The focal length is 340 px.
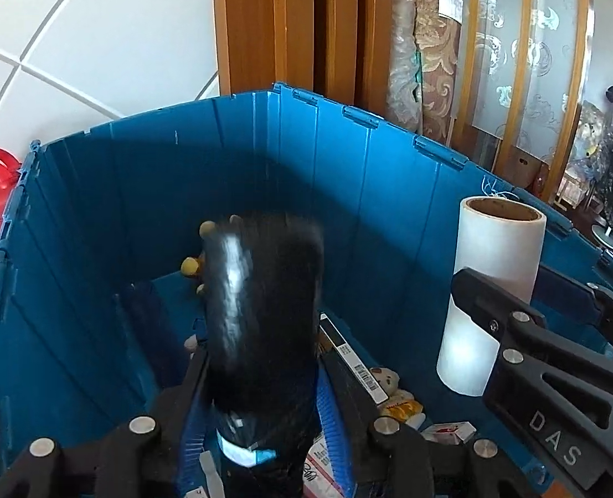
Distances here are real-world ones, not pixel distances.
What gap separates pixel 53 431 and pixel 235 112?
498mm

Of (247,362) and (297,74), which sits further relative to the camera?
(297,74)

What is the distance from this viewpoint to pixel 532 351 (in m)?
0.092

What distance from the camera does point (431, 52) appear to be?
906mm

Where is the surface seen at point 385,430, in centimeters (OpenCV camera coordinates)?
(2.1, 4.4, 7.4)

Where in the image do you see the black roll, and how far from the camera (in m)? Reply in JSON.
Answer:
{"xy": [262, 310], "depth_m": 0.088}

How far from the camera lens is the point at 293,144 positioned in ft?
1.652

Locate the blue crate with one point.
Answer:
(85, 243)

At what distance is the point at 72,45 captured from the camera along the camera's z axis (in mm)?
479

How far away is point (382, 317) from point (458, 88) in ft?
3.551

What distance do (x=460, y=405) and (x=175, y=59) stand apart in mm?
832

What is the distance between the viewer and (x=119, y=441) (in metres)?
0.059

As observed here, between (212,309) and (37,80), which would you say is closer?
(212,309)

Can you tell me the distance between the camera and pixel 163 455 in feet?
0.203

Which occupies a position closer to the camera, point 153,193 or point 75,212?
point 75,212

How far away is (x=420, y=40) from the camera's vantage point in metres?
0.894

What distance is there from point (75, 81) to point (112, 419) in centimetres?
66.3

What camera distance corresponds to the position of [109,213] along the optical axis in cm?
46.2

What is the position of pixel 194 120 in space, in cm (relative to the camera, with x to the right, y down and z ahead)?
(-16.5, -19.9, 47.5)
